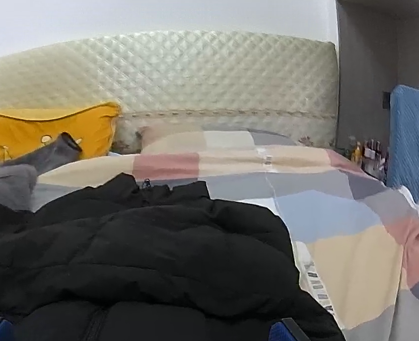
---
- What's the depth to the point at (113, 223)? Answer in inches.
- From the viewpoint of this photo, the point at (113, 223) is 16.1 in away.
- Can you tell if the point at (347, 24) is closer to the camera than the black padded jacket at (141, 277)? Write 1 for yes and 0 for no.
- 0
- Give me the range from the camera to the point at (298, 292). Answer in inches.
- The depth of the point at (298, 292) is 13.0 in.
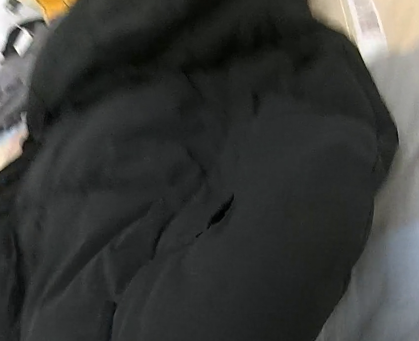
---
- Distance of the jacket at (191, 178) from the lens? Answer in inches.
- From the viewpoint of this photo, the jacket at (191, 178) is 8.3 in away.
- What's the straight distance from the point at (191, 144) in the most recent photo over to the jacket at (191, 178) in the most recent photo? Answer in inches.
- The actual distance between the point at (191, 144) in the most recent photo and the jacket at (191, 178) in the most recent photo is close to 1.3 in.
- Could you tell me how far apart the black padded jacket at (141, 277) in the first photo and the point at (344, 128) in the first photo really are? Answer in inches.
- The vector from the black padded jacket at (141, 277) in the first photo to the point at (344, 128) in the first photo has a length of 51.5 in.
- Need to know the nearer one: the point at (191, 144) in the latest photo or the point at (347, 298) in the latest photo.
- Of the point at (191, 144) in the latest photo and the point at (347, 298) in the latest photo, the one in front from the camera's view is the point at (347, 298) in the latest photo.
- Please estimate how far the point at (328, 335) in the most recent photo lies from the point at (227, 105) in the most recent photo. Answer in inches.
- The distance separating the point at (328, 335) in the most recent photo and the point at (227, 105) in the most recent photo is roughly 7.2 in.
